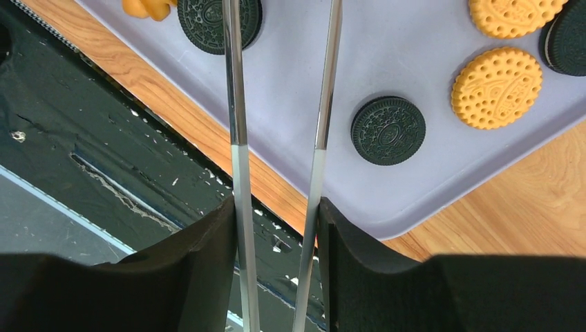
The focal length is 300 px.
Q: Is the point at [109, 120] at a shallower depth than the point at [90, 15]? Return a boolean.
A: false
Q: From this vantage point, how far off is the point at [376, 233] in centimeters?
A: About 23.8 cm from the camera.
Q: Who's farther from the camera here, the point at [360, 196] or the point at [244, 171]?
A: The point at [360, 196] is more distant.
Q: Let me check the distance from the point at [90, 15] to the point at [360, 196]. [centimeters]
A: That's roughly 21.9 cm.
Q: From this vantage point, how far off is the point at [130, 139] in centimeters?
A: 22.3 cm or so.
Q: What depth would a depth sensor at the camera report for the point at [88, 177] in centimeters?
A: Approximately 23.7 cm.
